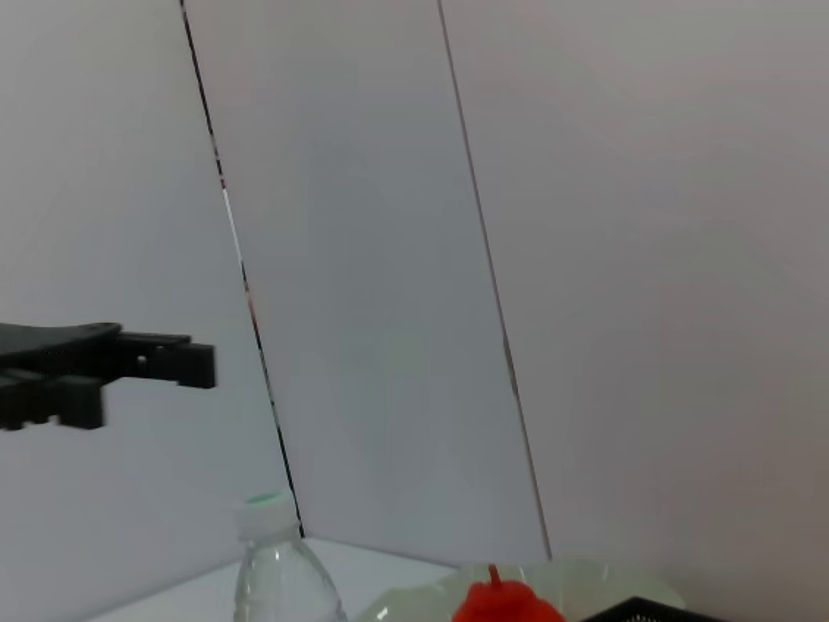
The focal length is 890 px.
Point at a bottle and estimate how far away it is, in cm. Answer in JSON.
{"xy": [289, 613], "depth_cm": 44.8}
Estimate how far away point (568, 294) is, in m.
0.636
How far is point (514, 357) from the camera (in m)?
0.696
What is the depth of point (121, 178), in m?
0.952
